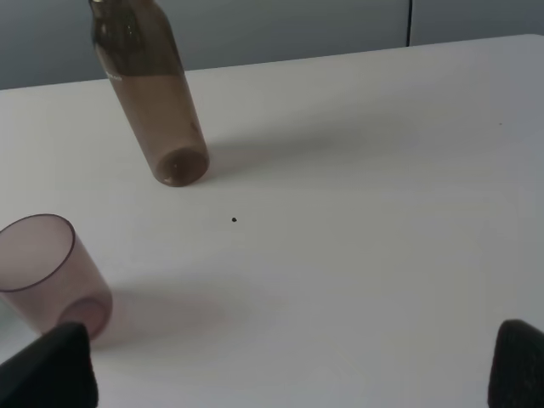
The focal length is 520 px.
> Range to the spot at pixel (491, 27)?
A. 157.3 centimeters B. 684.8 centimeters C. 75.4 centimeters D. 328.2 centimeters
C
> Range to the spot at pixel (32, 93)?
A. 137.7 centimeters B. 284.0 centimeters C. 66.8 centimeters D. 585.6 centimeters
C
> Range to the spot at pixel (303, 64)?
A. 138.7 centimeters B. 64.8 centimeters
B
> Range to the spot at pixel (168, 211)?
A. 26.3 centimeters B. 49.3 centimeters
B
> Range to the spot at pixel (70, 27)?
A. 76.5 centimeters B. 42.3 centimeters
A
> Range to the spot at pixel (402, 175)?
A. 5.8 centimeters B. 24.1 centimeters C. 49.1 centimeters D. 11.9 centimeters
C
